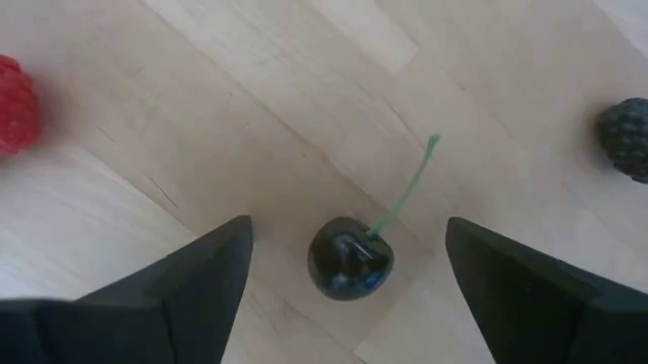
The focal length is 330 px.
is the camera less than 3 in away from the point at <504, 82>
No.
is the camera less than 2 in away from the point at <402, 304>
No.
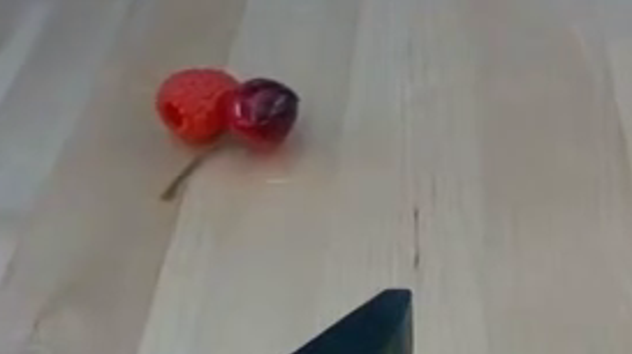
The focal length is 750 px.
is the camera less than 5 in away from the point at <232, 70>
No.
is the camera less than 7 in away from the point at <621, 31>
No.
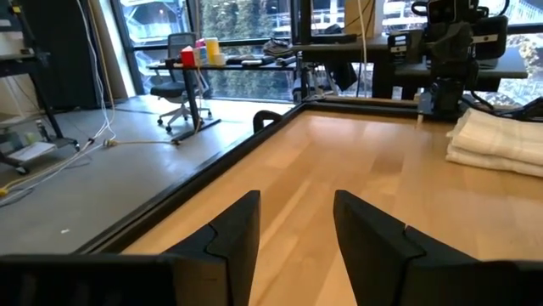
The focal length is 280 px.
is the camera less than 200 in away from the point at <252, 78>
Yes.
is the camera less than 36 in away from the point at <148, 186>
No.
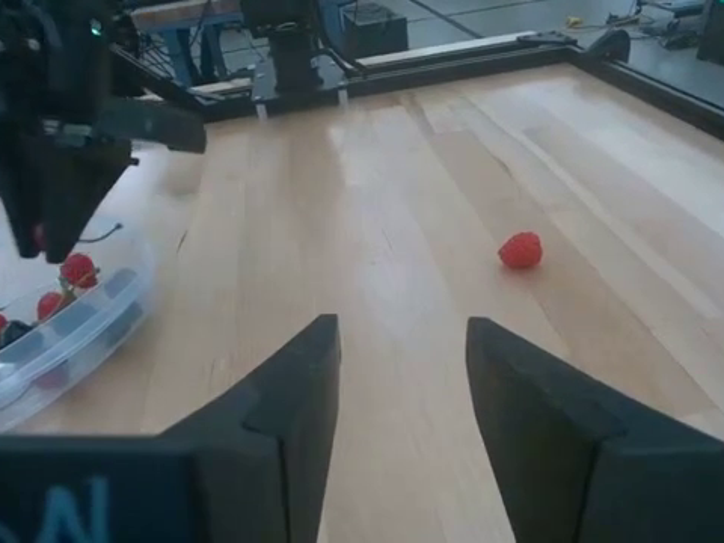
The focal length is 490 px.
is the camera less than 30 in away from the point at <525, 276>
Yes.
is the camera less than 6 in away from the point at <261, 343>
No.
